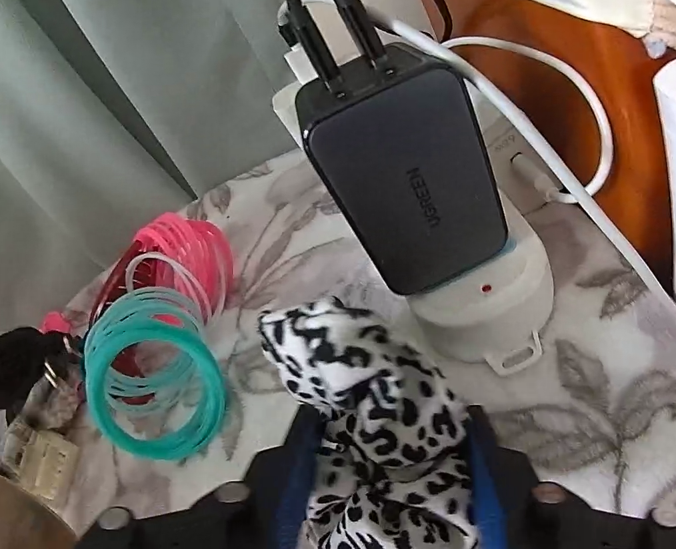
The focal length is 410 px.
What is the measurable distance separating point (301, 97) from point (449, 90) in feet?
0.140

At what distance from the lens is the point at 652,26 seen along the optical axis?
72 millimetres

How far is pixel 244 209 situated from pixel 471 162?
0.216 metres

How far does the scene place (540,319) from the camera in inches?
4.89

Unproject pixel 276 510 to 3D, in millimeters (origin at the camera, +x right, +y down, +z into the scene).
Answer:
(-14, 47, 72)

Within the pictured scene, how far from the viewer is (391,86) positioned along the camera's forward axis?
0.281 ft

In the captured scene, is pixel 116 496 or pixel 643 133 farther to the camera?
pixel 116 496

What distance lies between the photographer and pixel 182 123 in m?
0.268

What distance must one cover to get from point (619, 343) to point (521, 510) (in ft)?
0.250

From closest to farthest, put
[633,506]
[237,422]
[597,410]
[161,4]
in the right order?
1. [633,506]
2. [597,410]
3. [237,422]
4. [161,4]

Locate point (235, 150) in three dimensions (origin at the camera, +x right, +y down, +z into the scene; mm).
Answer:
(-80, -96, 299)

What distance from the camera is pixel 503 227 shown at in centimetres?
11.5

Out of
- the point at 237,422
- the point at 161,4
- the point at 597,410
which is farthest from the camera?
the point at 161,4

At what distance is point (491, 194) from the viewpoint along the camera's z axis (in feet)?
0.351

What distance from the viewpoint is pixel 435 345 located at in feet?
0.454

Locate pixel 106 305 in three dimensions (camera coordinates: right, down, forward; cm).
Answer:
(-13.5, 1.5, 21.0)

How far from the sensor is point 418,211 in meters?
0.107

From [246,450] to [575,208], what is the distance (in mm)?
172

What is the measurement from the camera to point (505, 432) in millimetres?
112

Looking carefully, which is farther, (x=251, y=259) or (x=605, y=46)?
(x=251, y=259)

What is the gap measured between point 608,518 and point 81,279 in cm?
41.2

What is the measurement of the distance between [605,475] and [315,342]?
0.090 meters
